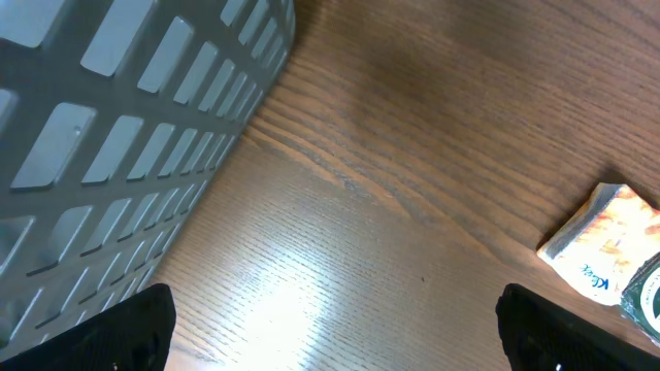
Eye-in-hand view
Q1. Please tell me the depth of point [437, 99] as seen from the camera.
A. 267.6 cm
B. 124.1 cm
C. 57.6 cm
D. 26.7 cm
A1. D. 26.7 cm

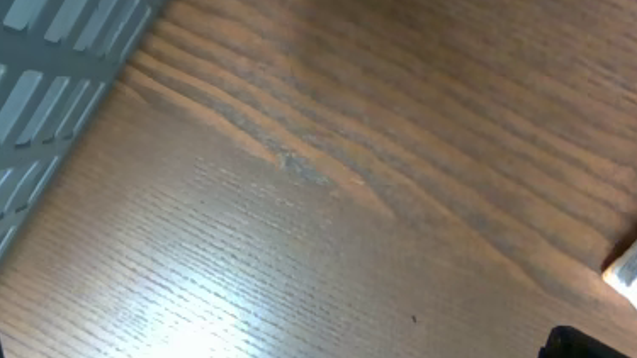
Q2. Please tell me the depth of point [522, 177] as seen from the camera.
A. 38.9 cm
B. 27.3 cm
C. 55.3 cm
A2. B. 27.3 cm

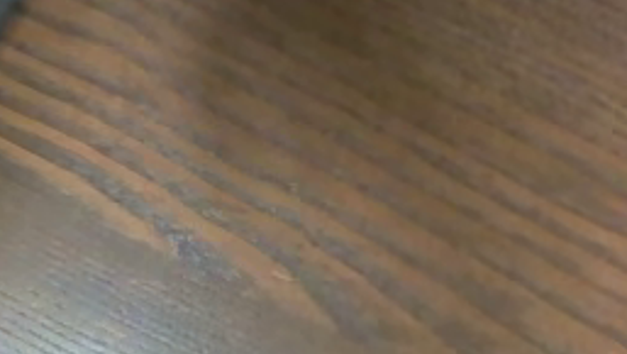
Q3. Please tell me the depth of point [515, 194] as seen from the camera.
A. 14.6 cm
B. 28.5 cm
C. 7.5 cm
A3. B. 28.5 cm

